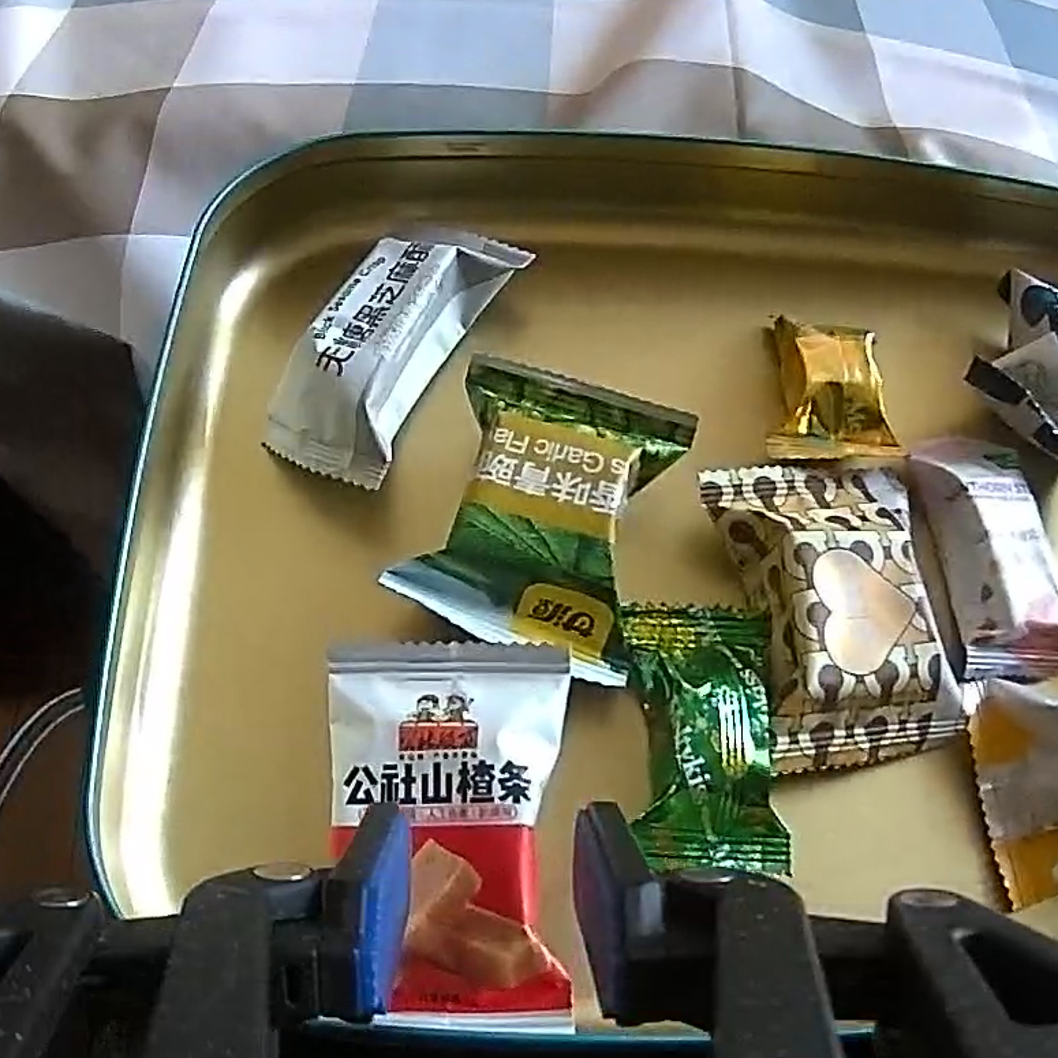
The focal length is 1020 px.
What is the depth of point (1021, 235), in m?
0.251
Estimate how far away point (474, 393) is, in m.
0.225
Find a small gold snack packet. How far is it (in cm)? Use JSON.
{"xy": [860, 676], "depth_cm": 19.4}
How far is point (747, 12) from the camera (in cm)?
30.6
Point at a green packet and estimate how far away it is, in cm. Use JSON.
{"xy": [564, 453], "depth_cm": 20.7}
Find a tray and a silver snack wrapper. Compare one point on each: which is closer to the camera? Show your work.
Tray: pixel (670, 250), depth ≈ 25.9 cm
Silver snack wrapper: pixel (374, 350), depth ≈ 21.7 cm
Depths: 21.7 < 25.9
Answer: silver snack wrapper
